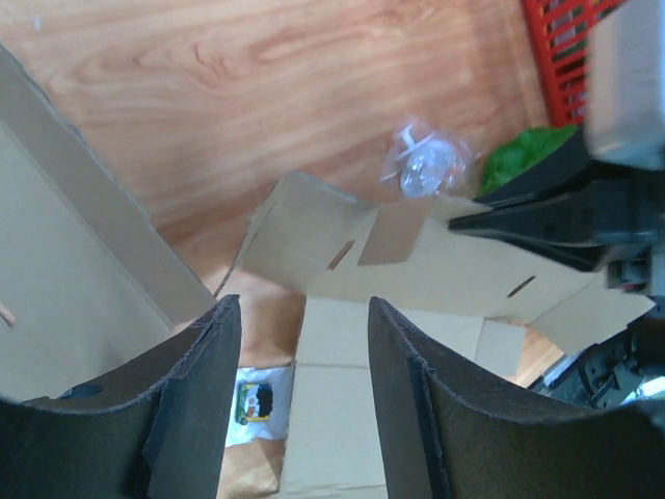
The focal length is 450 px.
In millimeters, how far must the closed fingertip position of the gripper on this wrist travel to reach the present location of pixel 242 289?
166

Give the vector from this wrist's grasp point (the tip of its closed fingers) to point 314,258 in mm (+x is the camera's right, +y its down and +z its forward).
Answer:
(-2, -13, 140)

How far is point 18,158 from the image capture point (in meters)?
0.24

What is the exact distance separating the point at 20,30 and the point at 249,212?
0.17 meters

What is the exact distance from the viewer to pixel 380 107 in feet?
1.23

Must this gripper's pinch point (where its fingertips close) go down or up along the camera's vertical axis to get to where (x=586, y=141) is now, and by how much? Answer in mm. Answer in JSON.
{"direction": "up", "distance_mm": 61}

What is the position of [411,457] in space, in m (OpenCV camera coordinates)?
(0.016, 0.042, 0.090)

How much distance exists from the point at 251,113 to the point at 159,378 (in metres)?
0.27

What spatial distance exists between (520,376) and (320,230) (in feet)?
0.92

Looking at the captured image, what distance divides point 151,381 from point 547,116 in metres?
0.50

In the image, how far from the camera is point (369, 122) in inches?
14.47

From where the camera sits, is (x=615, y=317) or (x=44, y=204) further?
(x=615, y=317)

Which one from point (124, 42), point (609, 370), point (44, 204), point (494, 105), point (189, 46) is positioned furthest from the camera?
point (609, 370)

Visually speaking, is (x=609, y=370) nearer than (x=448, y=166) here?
No

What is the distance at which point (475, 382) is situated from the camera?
85 millimetres

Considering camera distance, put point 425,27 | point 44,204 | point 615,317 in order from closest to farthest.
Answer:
point 44,204 → point 615,317 → point 425,27

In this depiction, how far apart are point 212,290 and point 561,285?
0.27 meters

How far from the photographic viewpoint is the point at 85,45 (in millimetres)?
267

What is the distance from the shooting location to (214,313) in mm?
125

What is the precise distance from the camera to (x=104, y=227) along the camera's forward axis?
0.26 metres

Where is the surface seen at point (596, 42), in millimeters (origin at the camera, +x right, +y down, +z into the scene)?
(71, -56, 125)

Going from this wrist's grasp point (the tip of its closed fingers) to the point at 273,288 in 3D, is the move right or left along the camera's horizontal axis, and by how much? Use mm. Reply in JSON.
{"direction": "left", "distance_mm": 32}

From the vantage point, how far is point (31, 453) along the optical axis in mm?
40

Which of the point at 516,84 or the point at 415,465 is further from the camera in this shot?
the point at 516,84

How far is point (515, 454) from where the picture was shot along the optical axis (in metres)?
0.05

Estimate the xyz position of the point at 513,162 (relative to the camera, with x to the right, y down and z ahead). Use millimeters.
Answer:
(160, -77, 407)

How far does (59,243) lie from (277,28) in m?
0.21
